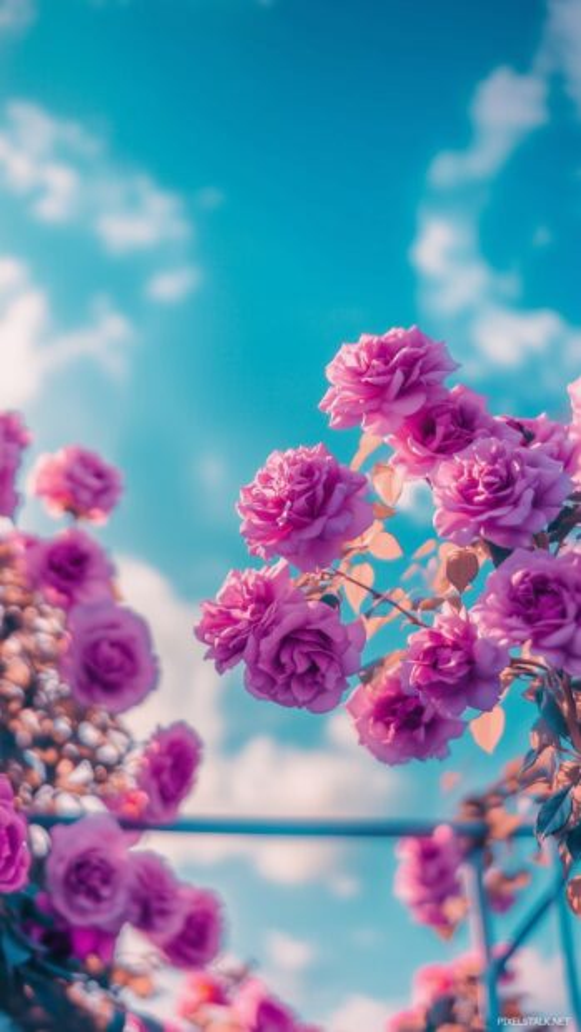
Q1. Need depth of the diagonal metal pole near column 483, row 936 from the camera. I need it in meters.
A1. 1.384 m

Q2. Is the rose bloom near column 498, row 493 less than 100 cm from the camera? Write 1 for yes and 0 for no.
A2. 1

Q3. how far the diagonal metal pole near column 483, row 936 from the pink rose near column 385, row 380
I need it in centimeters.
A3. 71.9 cm

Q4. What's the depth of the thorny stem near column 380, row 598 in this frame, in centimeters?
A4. 90.3 cm

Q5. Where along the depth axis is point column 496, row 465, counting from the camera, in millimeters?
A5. 809 mm

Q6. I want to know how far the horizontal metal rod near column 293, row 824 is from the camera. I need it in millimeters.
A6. 1305 mm

